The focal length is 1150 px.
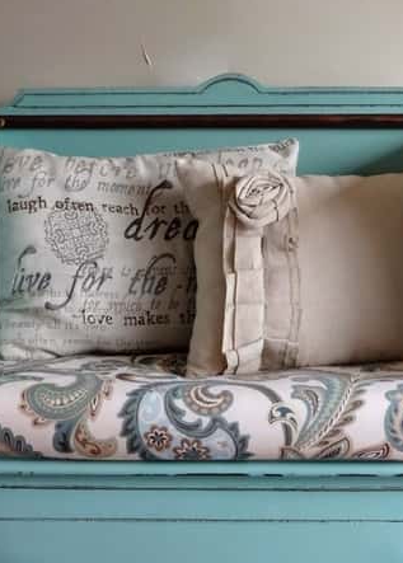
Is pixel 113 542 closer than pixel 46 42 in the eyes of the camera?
Yes

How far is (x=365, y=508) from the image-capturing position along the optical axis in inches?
55.9

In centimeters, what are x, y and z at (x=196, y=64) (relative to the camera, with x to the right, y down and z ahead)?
(-1, -37, 195)

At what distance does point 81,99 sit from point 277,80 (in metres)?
0.33

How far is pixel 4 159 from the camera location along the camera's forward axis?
1.73 m

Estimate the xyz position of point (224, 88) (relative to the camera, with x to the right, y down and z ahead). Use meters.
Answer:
(0.04, -0.32, 1.91)

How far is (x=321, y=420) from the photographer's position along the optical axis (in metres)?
1.38

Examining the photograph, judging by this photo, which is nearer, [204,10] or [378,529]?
[378,529]

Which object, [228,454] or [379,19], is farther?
[379,19]

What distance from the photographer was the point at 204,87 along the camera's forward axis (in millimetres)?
1906

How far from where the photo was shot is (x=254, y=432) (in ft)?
4.55

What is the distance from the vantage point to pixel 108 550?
1446mm

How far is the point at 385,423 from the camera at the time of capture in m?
1.38

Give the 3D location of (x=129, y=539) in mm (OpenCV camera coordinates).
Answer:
(-90, 321, 1443)

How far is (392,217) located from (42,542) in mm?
666

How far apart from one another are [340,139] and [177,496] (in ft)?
2.33

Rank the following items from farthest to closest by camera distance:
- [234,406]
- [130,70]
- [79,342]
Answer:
[130,70] > [79,342] > [234,406]

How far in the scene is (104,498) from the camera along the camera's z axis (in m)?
1.44

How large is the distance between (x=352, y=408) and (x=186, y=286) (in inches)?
15.8

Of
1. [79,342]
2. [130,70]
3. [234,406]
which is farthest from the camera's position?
[130,70]

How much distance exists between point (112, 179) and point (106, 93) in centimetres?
24

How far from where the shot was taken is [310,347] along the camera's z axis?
157 centimetres

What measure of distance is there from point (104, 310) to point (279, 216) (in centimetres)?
30
